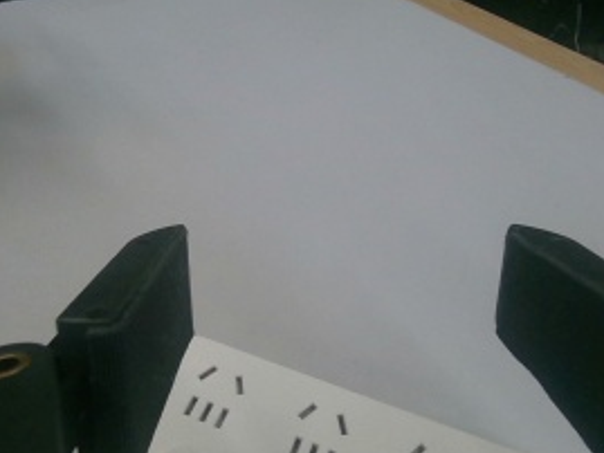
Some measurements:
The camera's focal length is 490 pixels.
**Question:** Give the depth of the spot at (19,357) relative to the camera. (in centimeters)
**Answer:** 6.3 centimeters.

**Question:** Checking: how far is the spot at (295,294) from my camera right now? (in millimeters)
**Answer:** 259 millimeters.

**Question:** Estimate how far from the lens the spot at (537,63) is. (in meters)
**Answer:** 0.463 meters.

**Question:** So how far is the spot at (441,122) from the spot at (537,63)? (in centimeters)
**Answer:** 15.7 centimeters.

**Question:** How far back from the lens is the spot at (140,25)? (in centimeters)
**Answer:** 46.7 centimeters.

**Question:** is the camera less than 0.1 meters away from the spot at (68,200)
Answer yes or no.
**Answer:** No.

